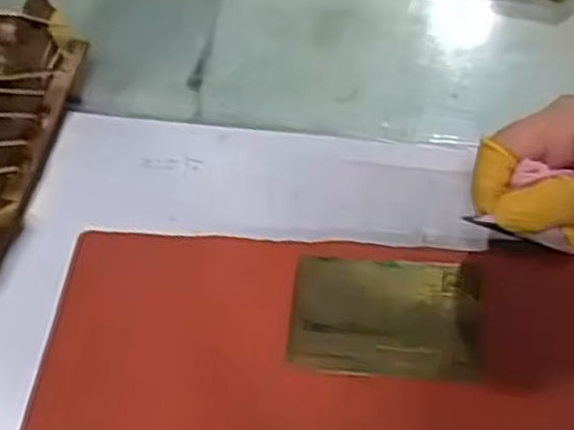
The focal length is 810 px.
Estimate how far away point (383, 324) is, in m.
0.36
